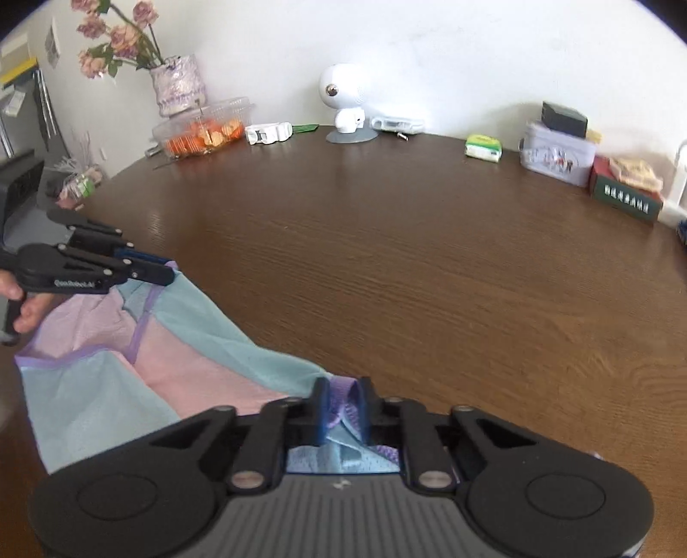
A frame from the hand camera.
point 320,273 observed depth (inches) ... 10
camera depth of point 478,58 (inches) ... 13
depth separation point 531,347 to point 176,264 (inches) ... 4
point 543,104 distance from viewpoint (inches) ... 12
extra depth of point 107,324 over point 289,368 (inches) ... 2
